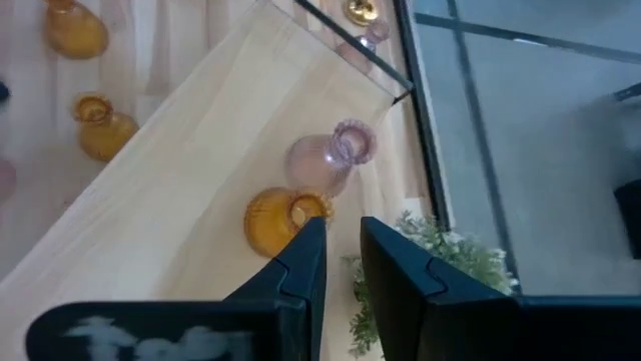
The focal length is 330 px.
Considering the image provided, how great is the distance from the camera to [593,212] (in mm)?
2056

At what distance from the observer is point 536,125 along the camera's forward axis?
207.1 centimetres

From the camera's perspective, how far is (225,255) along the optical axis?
298 millimetres

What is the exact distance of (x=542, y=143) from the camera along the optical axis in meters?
2.050

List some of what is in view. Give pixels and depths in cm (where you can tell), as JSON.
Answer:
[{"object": "pink holder", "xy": [327, 155], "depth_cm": 30.0}, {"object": "amber holder", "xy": [281, 217]}]

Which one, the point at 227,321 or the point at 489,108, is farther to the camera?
the point at 489,108

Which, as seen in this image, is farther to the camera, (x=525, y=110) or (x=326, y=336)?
(x=525, y=110)

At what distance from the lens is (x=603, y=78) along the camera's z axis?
8.025 ft

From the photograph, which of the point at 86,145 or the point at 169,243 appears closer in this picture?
the point at 169,243

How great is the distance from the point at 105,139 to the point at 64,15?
0.520 ft

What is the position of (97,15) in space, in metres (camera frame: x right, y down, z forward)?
(-0.306, -0.228, 0.443)

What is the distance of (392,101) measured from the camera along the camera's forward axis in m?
0.406

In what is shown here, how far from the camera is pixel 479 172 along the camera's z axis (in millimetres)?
1818

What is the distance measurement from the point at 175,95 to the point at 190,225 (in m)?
0.126

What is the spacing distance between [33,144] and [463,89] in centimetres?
201.6

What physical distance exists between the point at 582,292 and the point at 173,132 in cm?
237.7

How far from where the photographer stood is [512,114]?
2.020 meters

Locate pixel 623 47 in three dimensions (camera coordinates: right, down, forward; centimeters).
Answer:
(249.1, -109.5, 264.4)
